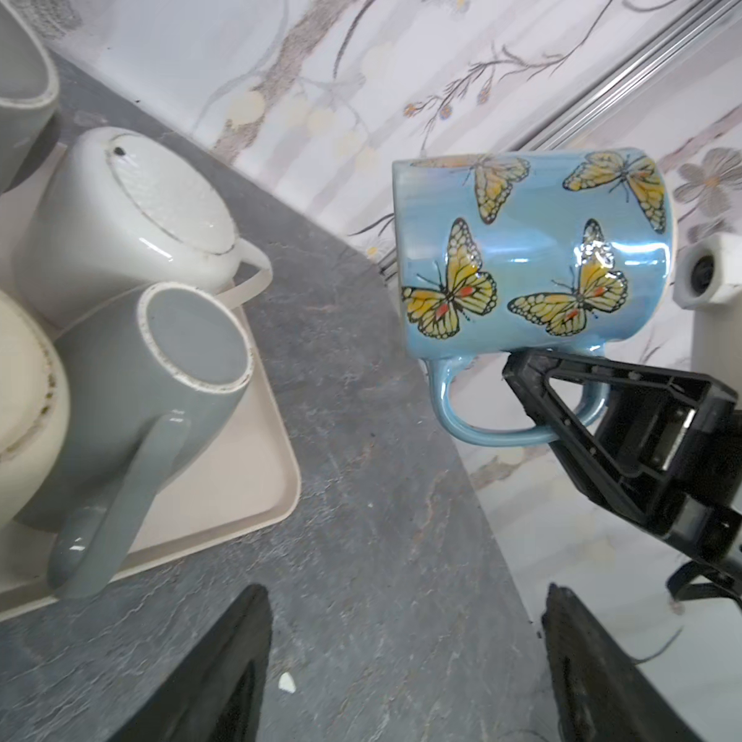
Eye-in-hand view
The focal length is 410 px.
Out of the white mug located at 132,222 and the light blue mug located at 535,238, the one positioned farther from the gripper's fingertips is the white mug.
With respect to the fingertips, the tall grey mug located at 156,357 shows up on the left side of the frame.
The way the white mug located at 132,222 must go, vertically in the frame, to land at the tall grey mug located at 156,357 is down.
